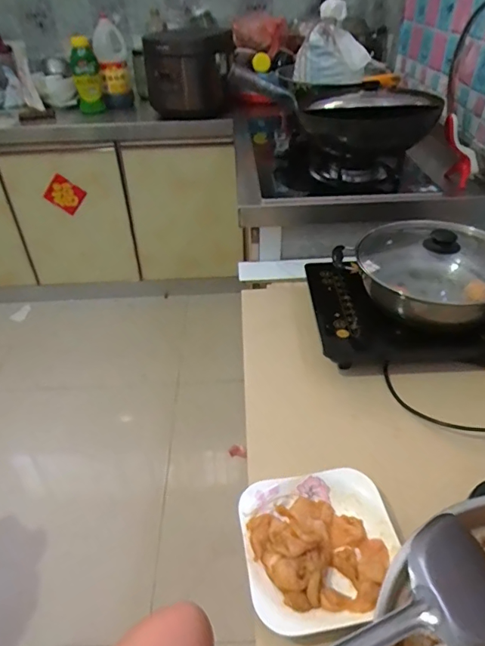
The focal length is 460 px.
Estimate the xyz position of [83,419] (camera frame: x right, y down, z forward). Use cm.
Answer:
(-59.4, 36.3, 171.0)

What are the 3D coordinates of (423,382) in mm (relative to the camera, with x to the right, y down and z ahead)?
(305, 101, 770)

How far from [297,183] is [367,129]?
0.345 metres

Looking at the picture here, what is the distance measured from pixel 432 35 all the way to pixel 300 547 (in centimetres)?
151.5

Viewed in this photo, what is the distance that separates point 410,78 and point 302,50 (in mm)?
510

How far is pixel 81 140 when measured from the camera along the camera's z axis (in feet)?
5.445

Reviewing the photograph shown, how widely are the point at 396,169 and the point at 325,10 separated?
525mm

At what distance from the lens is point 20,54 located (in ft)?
5.289

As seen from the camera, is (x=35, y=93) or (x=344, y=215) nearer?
(x=344, y=215)

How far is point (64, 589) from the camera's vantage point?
1.224 meters

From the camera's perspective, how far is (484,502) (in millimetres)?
486

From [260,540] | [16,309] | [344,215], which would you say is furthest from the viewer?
[16,309]

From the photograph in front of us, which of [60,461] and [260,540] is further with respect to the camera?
[60,461]

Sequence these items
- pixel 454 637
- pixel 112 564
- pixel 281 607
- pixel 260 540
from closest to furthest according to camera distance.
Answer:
pixel 454 637 < pixel 281 607 < pixel 260 540 < pixel 112 564

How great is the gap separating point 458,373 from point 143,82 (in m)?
1.679

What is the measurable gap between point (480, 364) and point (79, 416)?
1.406 m

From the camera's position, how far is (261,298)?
41.29 inches

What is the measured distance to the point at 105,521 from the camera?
52.04 inches

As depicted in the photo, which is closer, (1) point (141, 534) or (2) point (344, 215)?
(2) point (344, 215)

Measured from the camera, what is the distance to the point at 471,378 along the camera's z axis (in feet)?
2.567

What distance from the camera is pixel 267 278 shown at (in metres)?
1.083

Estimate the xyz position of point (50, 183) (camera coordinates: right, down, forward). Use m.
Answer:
(-0.718, -0.523, 1.707)

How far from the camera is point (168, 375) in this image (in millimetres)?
1874
